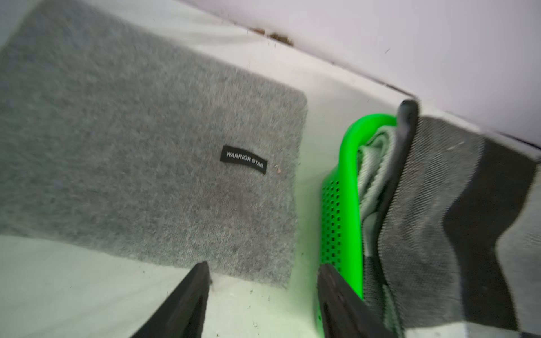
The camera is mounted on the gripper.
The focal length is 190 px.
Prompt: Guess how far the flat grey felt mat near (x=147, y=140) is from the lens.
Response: About 188 millimetres.

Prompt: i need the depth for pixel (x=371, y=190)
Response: The camera is 191 millimetres from pixel (x=371, y=190).

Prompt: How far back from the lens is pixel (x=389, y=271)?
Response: Its depth is about 163 millimetres.

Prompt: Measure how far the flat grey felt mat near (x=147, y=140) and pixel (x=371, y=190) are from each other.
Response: Approximately 229 millimetres.

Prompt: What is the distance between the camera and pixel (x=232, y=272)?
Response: Roughly 195 millimetres from the viewpoint.

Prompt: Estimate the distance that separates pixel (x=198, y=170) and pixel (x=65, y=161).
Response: Somewhere around 111 millimetres.

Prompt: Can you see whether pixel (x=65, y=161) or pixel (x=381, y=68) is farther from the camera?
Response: It would be pixel (x=381, y=68).

